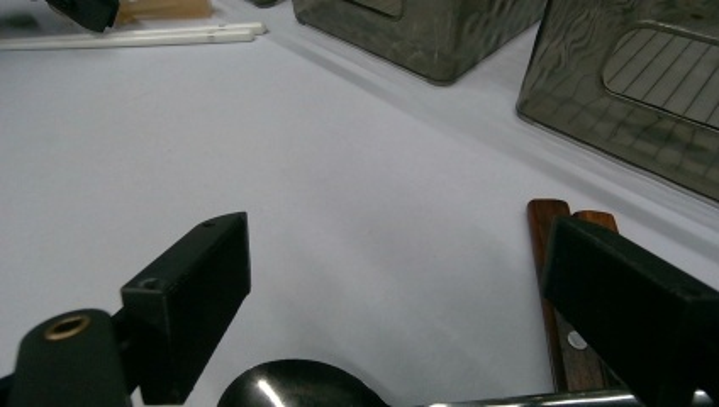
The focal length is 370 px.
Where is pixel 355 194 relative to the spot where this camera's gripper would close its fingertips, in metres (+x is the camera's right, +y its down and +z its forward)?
(-0.011, -0.011, 0.058)

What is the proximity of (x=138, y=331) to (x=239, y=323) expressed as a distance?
0.249 ft

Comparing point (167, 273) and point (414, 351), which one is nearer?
point (167, 273)

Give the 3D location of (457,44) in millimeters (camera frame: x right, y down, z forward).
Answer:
(55, -89, 207)

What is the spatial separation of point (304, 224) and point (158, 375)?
10.1cm

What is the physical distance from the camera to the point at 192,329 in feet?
0.223

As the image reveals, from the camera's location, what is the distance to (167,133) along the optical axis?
210mm

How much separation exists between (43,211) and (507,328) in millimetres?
214

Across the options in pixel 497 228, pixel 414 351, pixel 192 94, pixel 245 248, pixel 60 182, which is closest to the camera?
pixel 245 248

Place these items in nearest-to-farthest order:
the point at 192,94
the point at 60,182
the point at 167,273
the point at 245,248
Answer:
1. the point at 167,273
2. the point at 245,248
3. the point at 60,182
4. the point at 192,94

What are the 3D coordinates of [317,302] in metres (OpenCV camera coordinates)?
(-0.015, 0.037, 0.137)

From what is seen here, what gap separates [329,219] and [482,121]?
10.1 centimetres

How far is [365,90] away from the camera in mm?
223

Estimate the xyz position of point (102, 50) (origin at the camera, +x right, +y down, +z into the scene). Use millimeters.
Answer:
(-198, -118, 282)

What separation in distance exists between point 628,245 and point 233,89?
0.736 ft

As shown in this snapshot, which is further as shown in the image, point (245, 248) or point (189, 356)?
point (245, 248)

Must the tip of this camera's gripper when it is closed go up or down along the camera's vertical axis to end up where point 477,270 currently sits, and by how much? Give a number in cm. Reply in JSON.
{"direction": "down", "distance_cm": 1.9}

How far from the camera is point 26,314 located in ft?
0.467

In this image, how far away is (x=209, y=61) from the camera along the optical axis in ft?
0.852

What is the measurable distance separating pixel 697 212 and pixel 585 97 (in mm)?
67

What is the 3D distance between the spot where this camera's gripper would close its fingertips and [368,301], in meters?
0.038

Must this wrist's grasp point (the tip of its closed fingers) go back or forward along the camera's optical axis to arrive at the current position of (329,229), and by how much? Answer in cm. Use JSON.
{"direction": "forward", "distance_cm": 4.6}

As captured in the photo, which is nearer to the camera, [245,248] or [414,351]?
[245,248]

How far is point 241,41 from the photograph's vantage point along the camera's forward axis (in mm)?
276

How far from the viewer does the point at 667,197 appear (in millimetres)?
162

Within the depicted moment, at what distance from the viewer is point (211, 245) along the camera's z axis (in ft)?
0.246

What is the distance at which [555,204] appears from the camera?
154 millimetres
